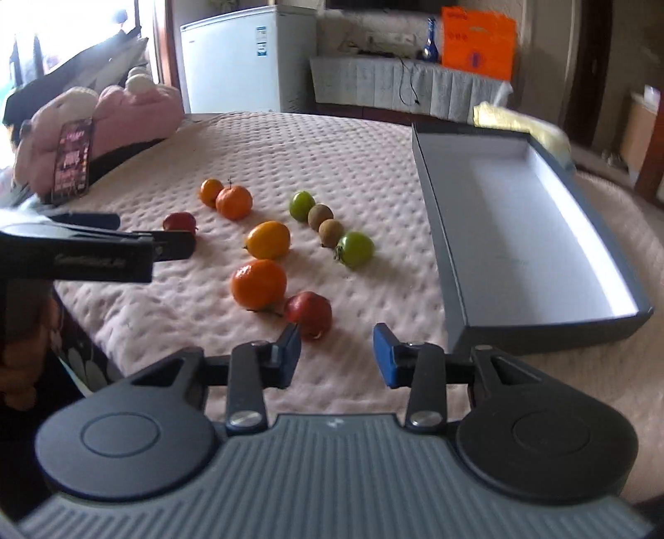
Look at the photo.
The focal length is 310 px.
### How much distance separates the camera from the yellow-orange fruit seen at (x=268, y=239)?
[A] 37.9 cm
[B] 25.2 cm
B

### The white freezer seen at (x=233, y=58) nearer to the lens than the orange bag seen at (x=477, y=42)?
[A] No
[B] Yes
A

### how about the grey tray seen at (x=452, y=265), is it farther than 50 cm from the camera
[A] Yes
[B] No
B

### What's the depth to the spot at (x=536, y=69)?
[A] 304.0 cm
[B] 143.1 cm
B

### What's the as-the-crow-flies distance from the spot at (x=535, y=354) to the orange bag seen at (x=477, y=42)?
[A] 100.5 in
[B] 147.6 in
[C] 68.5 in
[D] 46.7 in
C

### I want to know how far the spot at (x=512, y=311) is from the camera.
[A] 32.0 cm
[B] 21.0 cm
B

